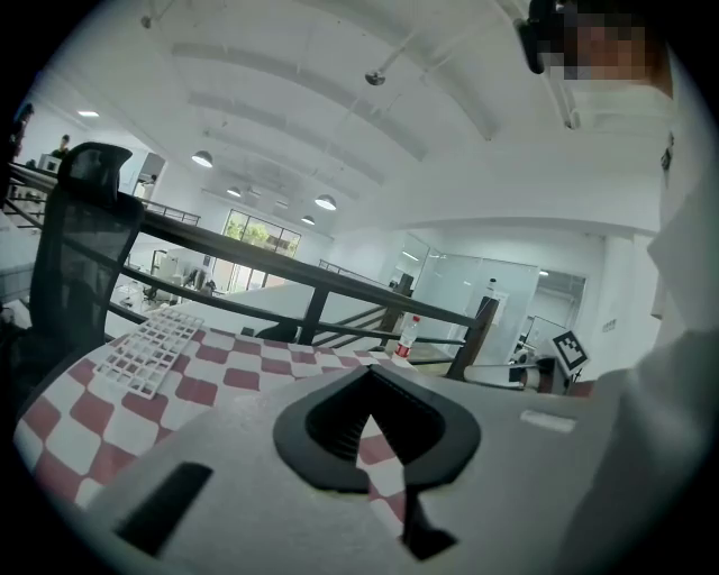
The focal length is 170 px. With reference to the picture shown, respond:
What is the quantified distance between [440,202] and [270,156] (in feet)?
15.426

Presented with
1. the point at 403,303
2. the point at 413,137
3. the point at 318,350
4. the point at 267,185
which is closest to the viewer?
the point at 318,350

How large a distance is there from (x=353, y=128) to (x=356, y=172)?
4.308 ft

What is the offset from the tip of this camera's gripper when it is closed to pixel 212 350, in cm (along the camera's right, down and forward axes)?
(-43.7, 12.8, 26.2)

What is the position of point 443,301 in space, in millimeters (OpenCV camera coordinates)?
(2139, 393, 4356)

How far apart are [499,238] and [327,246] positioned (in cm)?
530.3

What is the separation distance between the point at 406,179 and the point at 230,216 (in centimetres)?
605.3

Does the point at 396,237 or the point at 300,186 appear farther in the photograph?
the point at 300,186

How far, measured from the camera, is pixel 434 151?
112.49 inches

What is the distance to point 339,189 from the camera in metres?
4.808

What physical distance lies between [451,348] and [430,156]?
4496 millimetres

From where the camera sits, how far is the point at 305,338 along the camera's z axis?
71.8cm

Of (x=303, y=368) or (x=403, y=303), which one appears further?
(x=403, y=303)

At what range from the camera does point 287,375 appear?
0.432 m

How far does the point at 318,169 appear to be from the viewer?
4189 millimetres

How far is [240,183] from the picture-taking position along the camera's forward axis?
476.4 centimetres

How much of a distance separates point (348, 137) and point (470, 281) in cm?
441.4

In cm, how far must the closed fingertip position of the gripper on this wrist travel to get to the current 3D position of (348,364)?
56.7

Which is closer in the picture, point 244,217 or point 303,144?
point 303,144

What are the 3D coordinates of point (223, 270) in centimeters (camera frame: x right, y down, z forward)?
(-513.1, -62.0, 514.3)

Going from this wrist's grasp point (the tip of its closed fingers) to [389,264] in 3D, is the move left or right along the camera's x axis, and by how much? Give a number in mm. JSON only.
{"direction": "right", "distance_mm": 581}

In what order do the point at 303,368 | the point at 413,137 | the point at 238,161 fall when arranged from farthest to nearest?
1. the point at 238,161
2. the point at 413,137
3. the point at 303,368

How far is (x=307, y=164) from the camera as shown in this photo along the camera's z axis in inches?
160.00

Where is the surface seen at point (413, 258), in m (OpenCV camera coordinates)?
(1.374, -0.780, 4.551)

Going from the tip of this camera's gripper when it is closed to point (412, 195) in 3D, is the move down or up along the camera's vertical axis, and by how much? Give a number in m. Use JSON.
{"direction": "up", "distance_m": 1.911}

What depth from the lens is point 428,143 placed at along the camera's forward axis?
8.863 feet

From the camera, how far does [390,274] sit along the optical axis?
3961 mm
